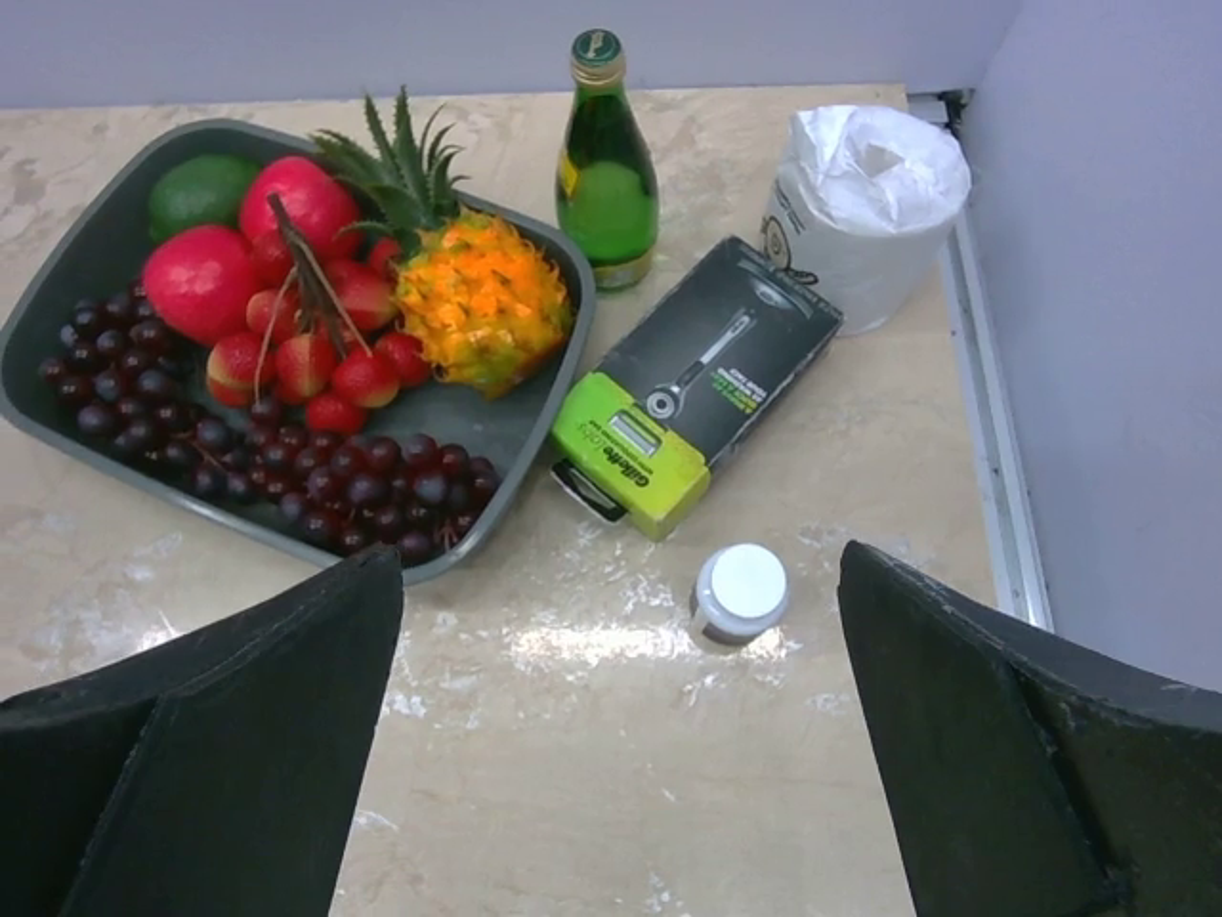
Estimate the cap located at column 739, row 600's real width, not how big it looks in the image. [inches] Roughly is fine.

Approximately 2 inches.

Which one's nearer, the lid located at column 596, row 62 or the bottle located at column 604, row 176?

Pretty sure it's the lid.

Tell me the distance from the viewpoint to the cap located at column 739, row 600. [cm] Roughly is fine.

That's 39 centimetres.

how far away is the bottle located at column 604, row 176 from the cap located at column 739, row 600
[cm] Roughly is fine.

Estimated: 26 centimetres.

